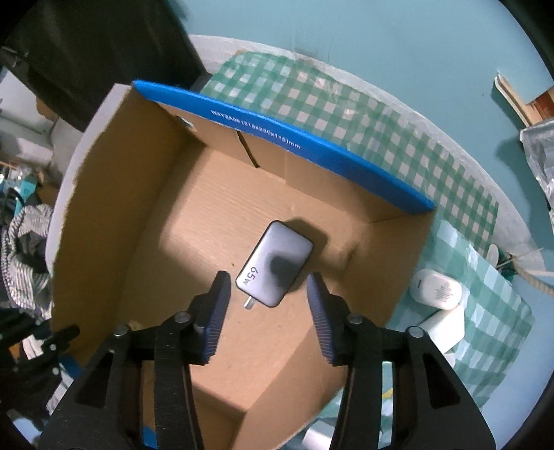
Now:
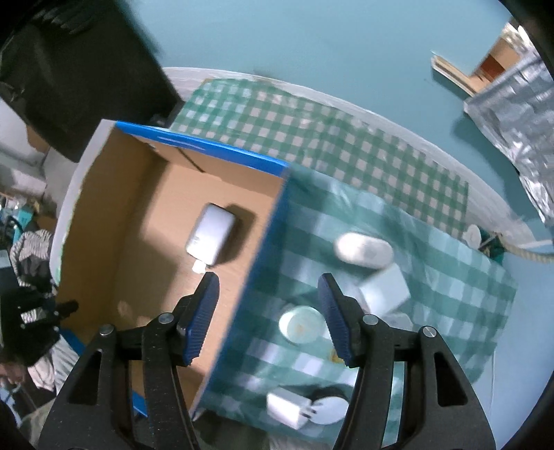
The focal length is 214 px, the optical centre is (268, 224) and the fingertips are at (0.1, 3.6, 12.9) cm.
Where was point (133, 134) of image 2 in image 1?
[161, 102]
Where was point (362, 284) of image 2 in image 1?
[425, 324]
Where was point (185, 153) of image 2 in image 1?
[244, 139]
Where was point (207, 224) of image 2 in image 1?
[269, 249]
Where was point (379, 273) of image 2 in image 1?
[443, 313]
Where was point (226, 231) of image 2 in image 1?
[299, 262]
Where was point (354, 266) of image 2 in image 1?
[424, 306]
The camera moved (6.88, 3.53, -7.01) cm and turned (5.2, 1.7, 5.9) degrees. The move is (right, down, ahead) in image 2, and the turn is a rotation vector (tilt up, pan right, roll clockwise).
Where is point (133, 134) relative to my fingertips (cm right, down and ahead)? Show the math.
Same point in image 1: (161, 102)
Lens distortion: too large to triangulate
Depth ≈ 20.5 cm
Right of the camera ≈ -16.4 cm
Down from the camera ≈ -10.9 cm
Offset = (right, down, depth) − fingertips = (-16.4, -10.9, 20.5) − (0.1, 3.6, 12.9) = (-16.5, -14.5, 7.6) cm
Between the fingers? no
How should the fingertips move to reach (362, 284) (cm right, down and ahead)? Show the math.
Same point in image 1: (425, 324)
Lens distortion: too large to triangulate
Depth ≈ 22.5 cm
Right of the camera ≈ 10.9 cm
Down from the camera ≈ 7.0 cm
Offset = (right, down, depth) − fingertips = (10.9, 7.0, 22.5) − (0.1, 3.6, 12.9) = (10.8, 3.4, 9.6) cm
Between the fingers? no
